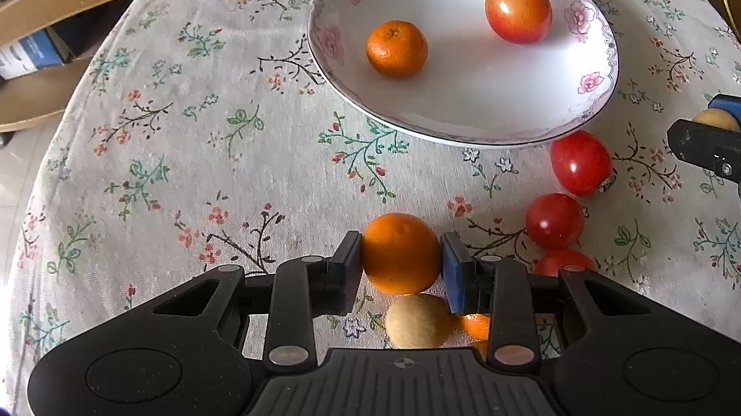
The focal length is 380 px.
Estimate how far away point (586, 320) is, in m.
0.07
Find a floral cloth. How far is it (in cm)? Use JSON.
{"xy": [204, 144], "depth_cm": 19.8}
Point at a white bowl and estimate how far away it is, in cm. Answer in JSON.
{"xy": [488, 91], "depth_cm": 21.5}
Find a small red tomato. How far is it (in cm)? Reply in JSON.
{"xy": [582, 163], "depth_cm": 17.3}
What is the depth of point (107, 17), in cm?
47.6
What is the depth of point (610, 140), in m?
0.21
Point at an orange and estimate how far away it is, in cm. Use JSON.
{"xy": [400, 248], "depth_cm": 13.8}
